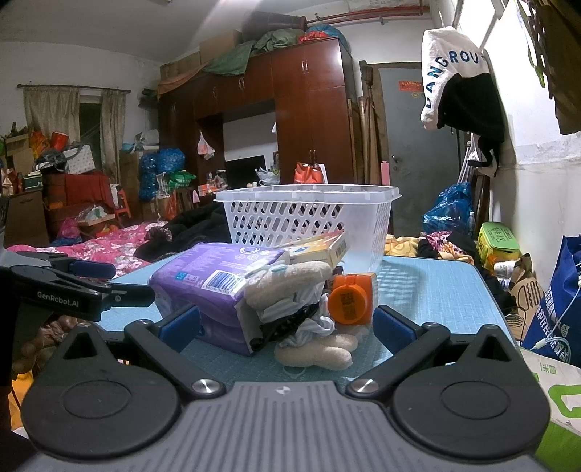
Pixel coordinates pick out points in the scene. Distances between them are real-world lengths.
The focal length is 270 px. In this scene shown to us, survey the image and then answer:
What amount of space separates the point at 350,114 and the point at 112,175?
10.472ft

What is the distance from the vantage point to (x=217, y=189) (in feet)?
10.68

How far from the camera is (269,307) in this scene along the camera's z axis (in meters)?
0.20

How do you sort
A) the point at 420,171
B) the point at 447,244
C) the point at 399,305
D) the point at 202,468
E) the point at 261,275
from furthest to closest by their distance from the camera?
the point at 420,171, the point at 447,244, the point at 399,305, the point at 261,275, the point at 202,468

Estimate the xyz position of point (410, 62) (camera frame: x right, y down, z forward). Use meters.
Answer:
(1.359, -2.000, 2.297)

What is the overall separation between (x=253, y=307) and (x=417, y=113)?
2.83 m

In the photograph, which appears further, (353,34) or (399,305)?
(353,34)

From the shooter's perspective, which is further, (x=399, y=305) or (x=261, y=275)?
(x=399, y=305)

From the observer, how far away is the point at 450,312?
0.27 m

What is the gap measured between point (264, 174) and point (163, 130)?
1.77 meters

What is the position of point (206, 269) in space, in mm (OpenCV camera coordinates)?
(-72, 24, 233)

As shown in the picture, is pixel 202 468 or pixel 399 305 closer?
pixel 202 468

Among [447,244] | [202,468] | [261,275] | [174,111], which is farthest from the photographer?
[174,111]

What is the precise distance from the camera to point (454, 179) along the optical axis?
7.667 ft

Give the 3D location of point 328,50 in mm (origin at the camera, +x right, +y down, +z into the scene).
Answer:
(402, -1918, 2195)

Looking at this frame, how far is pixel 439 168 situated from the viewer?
2367 mm

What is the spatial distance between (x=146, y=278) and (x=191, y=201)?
3.03 m

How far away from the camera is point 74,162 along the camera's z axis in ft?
7.60

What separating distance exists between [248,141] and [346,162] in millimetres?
1499

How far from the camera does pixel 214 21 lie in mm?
2627

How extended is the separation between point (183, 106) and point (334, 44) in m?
2.08

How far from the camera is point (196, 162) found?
3214 mm

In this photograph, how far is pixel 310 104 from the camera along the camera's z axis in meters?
2.44
